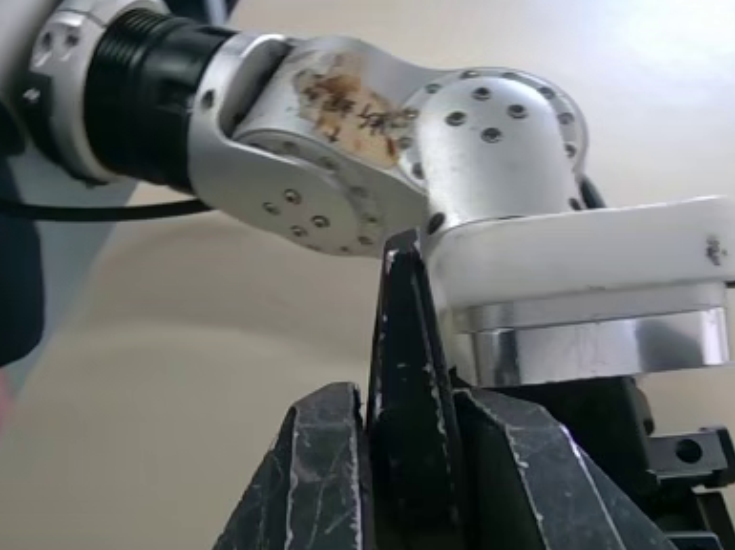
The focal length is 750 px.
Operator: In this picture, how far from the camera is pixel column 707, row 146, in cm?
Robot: 35.9 cm
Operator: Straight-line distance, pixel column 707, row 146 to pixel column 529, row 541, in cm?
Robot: 34.0 cm
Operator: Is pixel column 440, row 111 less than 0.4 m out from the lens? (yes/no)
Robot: yes
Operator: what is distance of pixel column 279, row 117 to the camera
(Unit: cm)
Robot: 21.6 cm
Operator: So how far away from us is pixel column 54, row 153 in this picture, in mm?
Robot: 258 mm
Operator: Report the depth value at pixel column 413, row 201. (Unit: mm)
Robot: 204 mm
